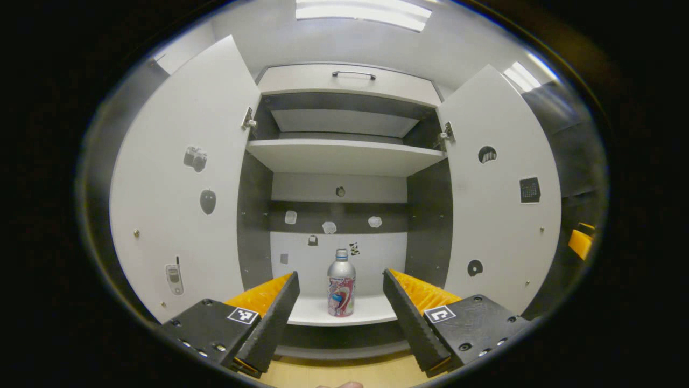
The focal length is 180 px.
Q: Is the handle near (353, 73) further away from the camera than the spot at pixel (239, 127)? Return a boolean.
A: true
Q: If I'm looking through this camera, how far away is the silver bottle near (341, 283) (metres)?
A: 0.299 metres.
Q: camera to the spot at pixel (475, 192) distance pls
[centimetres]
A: It's roughly 26.5 centimetres from the lens.
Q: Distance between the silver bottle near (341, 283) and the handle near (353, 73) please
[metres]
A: 0.567 metres
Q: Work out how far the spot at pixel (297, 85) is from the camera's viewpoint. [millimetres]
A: The camera is 332 millimetres from the spot at pixel (297, 85).
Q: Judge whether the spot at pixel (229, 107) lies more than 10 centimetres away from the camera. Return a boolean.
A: true
